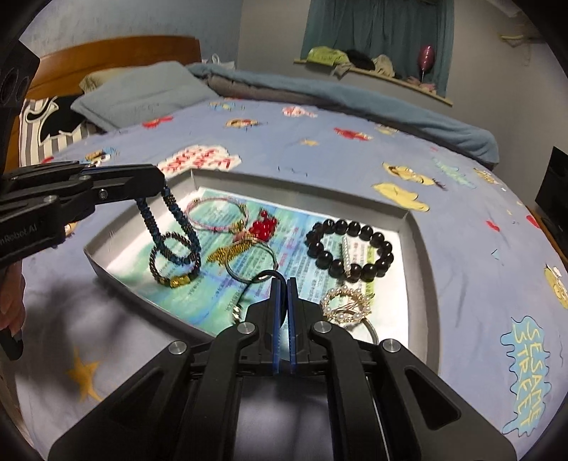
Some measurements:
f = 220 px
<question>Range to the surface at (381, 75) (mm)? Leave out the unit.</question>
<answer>1532</answer>
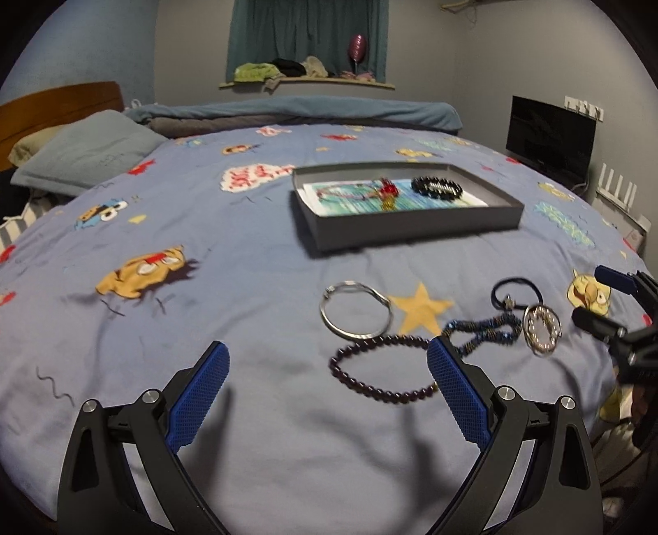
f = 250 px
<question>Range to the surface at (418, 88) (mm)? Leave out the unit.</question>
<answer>1941</answer>
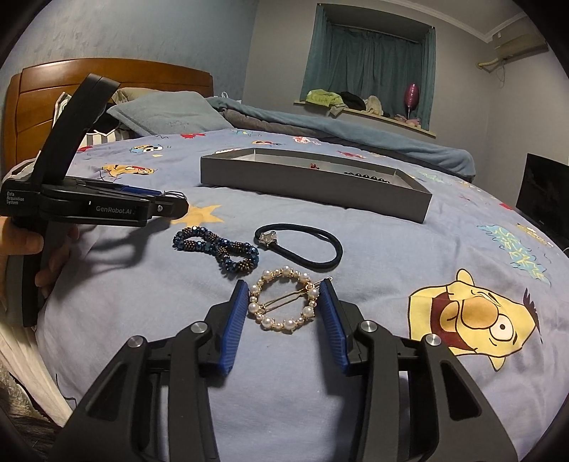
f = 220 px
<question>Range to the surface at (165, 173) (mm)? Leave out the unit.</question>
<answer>318</answer>
